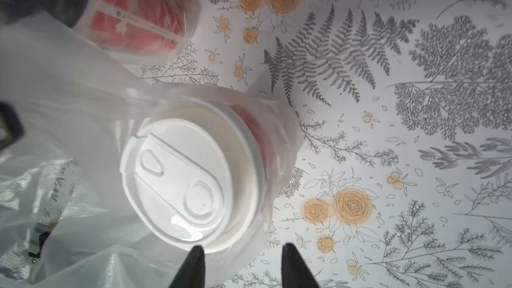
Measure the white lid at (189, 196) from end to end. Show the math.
Actual span ≈ 6.8 cm
Endpoints: (141, 128), (217, 235)
Apparent span = √((217 - 141)² + (235 - 128)²) = 131 px
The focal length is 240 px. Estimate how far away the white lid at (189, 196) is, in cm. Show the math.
Distance from the camera = focal length × actual span / apparent span = 240 × 6.8 / 131 = 12.5 cm
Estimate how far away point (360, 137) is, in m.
0.27
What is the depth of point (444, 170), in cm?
24.3
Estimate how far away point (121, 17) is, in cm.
21.3
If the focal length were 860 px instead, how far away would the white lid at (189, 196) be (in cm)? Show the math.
Distance from the camera = focal length × actual span / apparent span = 860 × 6.8 / 131 = 44.6 cm
